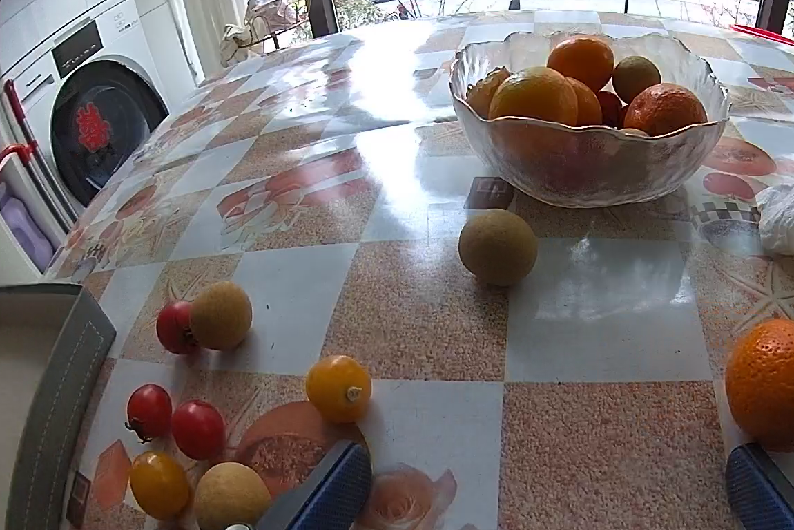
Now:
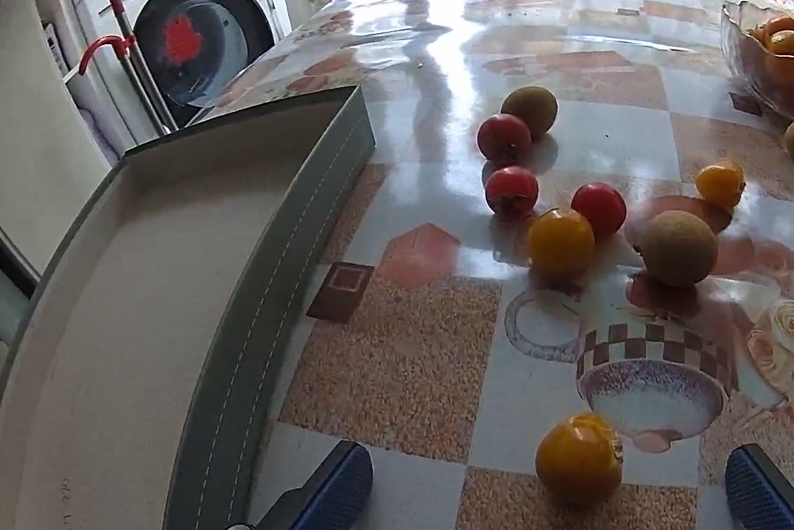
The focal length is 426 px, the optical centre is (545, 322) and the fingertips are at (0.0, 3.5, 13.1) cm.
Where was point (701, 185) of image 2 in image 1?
[311, 390]
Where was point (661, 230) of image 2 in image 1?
[207, 492]
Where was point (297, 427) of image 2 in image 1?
out of view
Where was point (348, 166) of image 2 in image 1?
[85, 365]
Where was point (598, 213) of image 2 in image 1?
[192, 446]
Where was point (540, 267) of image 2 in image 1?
[150, 511]
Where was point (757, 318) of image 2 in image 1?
out of view
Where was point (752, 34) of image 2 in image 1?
[467, 100]
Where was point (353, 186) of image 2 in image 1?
[94, 381]
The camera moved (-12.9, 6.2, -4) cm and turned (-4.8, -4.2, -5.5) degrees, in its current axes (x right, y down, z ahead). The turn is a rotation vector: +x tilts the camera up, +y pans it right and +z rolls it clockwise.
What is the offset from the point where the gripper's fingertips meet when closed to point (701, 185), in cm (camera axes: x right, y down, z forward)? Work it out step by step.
Same point in image 1: (311, 390)
Lens distortion: too large to triangulate
Depth ~ 16.2 cm
Right of the camera ~ 6.4 cm
Down from the camera ~ -5.7 cm
From the fingertips = (right, down, depth) - fingertips = (6.4, -5.7, 16.2) - (0.0, 3.5, 13.1) = (6.4, -9.2, 3.1) cm
Between the fingers? no
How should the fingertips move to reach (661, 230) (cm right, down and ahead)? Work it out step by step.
Same point in image 1: (207, 492)
Lens distortion: too large to triangulate
Depth ~ 13.2 cm
Right of the camera ~ 3.7 cm
Down from the camera ~ -3.0 cm
From the fingertips = (right, down, depth) - fingertips = (3.7, -3.0, 13.2) - (0.0, 3.5, 13.1) = (3.7, -6.5, 0.1) cm
Between the fingers? no
